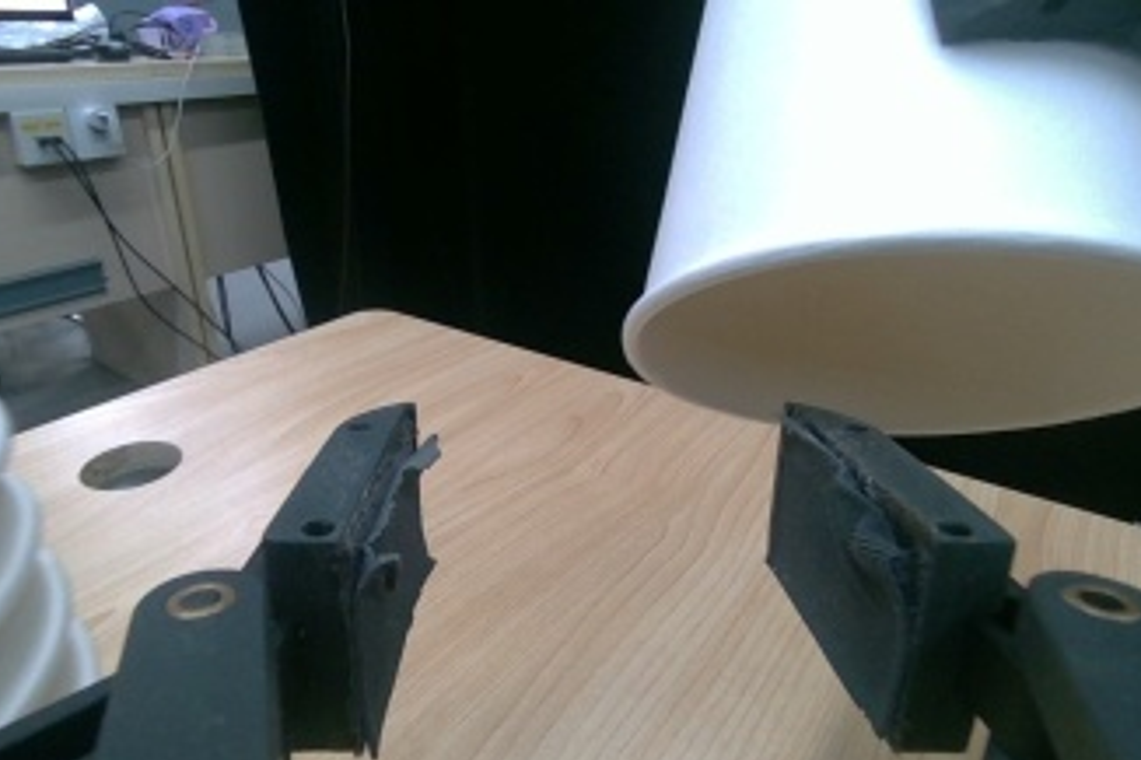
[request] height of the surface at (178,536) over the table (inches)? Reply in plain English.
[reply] It's 0.0 in up.
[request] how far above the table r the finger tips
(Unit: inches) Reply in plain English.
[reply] The drop is 5.8 in.
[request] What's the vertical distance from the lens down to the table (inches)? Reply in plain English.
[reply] The camera is at 8.1 in.
